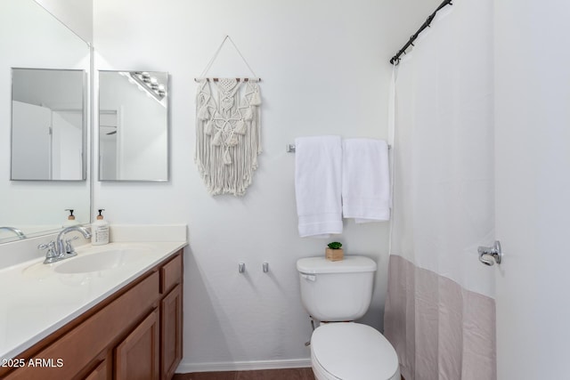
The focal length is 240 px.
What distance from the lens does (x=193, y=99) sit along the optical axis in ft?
4.98

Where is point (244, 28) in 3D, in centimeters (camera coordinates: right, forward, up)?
(-25, 152, 101)

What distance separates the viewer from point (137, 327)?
97 cm

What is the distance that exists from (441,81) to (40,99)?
1885 mm

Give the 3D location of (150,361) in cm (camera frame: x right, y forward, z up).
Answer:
(-60, 109, -77)

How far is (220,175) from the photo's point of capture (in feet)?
4.93

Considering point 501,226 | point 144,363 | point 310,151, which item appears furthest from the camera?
point 310,151

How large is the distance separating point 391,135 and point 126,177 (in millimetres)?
1660

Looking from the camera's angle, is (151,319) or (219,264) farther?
(219,264)

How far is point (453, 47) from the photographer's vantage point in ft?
3.24

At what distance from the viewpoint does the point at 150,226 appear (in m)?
1.49

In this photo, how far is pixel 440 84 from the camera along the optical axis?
1.06 meters

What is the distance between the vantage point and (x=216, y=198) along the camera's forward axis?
1.52 metres

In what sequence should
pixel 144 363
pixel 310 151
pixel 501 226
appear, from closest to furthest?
pixel 501 226, pixel 144 363, pixel 310 151

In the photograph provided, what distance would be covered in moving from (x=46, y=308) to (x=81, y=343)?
132 mm

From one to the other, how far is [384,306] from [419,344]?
0.37 meters

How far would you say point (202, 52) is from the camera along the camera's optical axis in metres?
1.51

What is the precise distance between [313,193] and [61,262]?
1259 millimetres

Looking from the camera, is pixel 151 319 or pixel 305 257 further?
pixel 305 257

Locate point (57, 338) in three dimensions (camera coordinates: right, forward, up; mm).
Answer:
(-565, 604, -369)

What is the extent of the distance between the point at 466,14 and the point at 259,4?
3.78ft

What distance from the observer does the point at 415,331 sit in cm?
125
